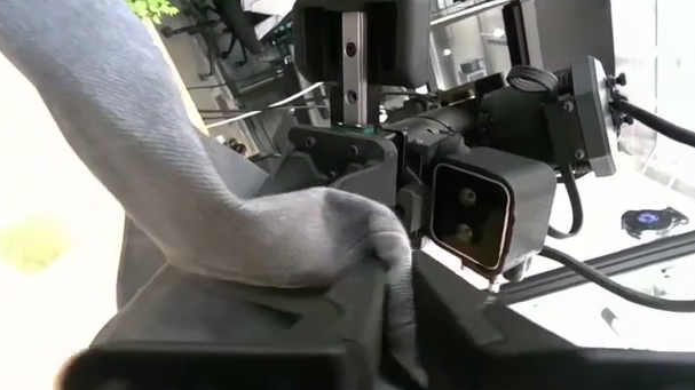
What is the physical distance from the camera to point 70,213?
0.396 m

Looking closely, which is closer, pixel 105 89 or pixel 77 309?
pixel 105 89

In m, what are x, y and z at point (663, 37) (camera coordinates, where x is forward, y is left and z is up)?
(2.600, -2.233, 1.117)

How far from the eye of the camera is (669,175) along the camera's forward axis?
2.820 m

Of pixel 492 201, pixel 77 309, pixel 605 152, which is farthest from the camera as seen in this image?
pixel 77 309

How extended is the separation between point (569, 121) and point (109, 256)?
0.471 metres

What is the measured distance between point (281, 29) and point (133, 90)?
3.358 metres

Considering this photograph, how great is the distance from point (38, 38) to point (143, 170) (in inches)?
1.84

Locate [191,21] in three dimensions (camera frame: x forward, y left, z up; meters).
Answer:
(2.953, 1.238, 1.384)

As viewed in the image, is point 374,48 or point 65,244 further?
point 65,244

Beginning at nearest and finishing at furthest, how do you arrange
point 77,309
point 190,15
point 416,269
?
point 416,269, point 77,309, point 190,15

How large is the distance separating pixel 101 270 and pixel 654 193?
11.875ft

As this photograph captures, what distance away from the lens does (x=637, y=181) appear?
118.54 inches

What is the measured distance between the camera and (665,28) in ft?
8.448

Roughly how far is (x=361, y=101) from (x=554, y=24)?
11.435ft

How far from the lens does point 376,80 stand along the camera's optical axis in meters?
0.172

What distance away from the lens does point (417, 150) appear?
0.583ft

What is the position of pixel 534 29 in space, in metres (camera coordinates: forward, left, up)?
(2.971, -1.502, 1.336)

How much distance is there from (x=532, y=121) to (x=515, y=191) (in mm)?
76

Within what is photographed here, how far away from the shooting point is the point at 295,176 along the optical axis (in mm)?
172

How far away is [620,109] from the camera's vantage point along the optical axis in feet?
0.695

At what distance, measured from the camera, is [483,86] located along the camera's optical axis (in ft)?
0.816

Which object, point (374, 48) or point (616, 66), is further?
point (616, 66)
